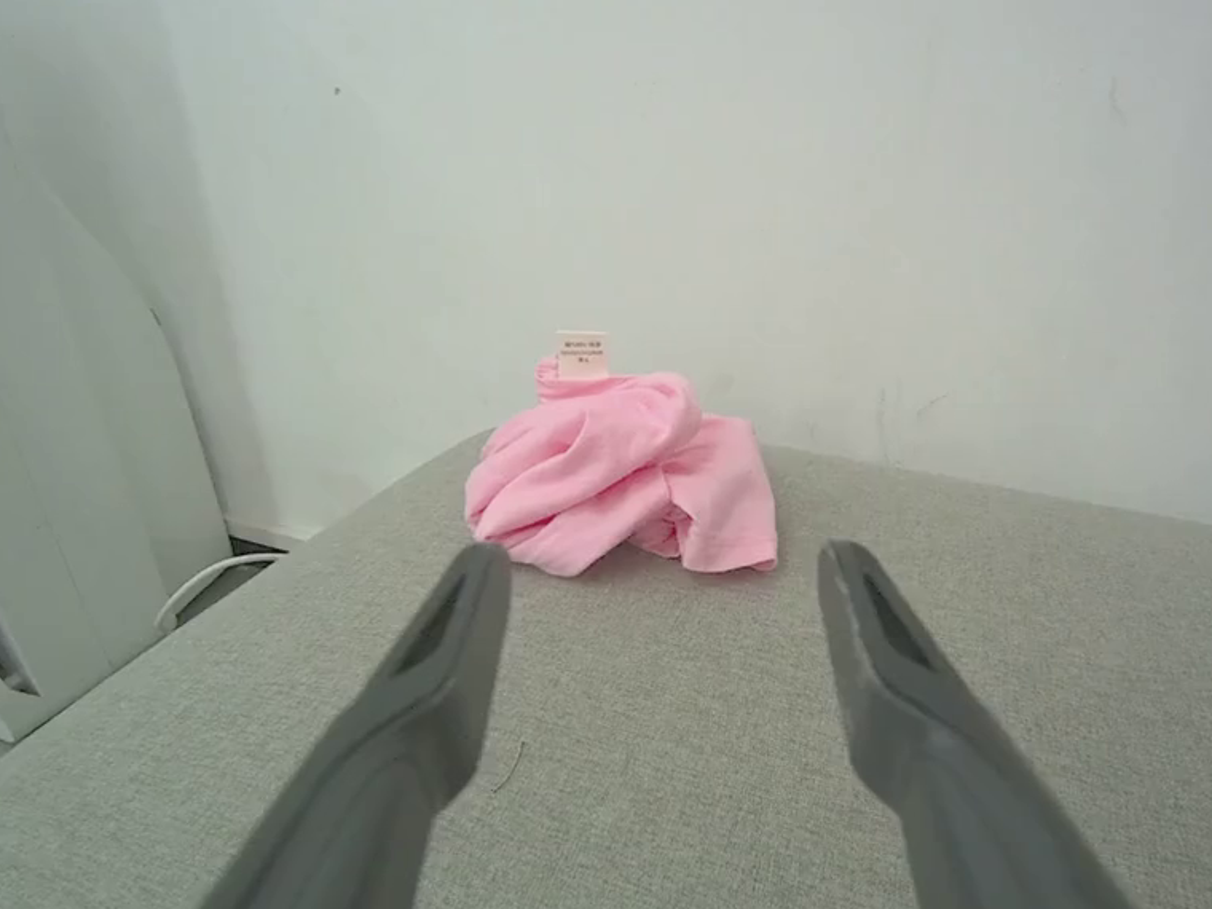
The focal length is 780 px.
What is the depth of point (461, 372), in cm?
81.8
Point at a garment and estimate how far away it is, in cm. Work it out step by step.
Location: (608, 469)
Edge pixels: (477, 467), (763, 467)
Size in pixels = 763 - 477 = 286 px
True size: about 14.4 cm
Distance from the camera = focal length * true size / size in pixels = 780 * 14.4 / 286 = 39.3 cm
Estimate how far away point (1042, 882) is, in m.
0.06
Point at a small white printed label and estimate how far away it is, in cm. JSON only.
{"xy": [579, 346], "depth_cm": 41.6}
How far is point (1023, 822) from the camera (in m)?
0.07
